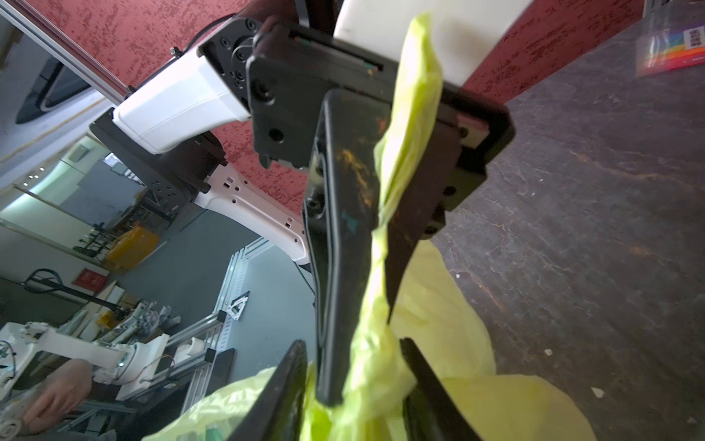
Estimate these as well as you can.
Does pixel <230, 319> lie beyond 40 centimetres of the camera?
Yes.
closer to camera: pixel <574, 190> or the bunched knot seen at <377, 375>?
The bunched knot seen at <377, 375>.
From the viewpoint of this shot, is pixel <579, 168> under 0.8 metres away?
Yes.
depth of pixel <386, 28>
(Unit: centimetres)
Around 8.4 centimetres.
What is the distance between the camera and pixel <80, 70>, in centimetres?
Around 50.0 centimetres.
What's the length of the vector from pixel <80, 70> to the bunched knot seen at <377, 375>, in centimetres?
Around 77.1 centimetres.
